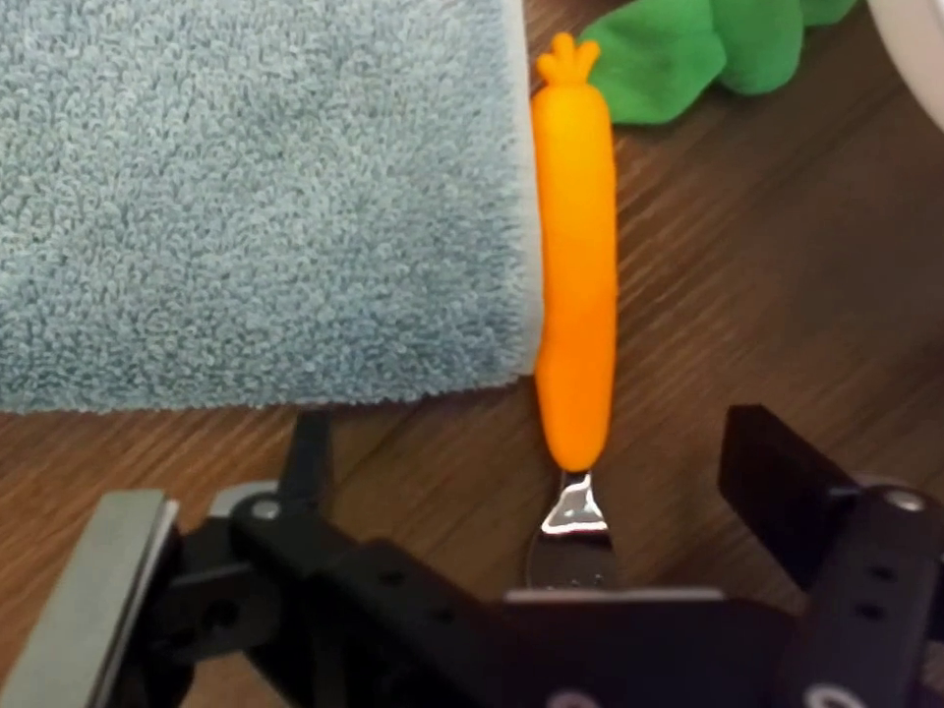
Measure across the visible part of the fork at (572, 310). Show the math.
Real span ≈ 1.8 cm
Edge pixels: (544, 310), (616, 311)
Span in pixels = sqrt((616 - 544)^2 + (311 - 310)^2) = 72 px
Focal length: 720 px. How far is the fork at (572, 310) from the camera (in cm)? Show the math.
Depth = focal length * real span / span in pixels = 720 * 1.8 / 72 = 18.0 cm
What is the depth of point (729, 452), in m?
0.160
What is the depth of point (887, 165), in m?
0.180
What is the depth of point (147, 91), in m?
0.156
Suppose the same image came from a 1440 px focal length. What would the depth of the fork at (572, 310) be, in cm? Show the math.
Depth = focal length * real span / span in pixels = 1440 * 1.8 / 72 = 36.0 cm
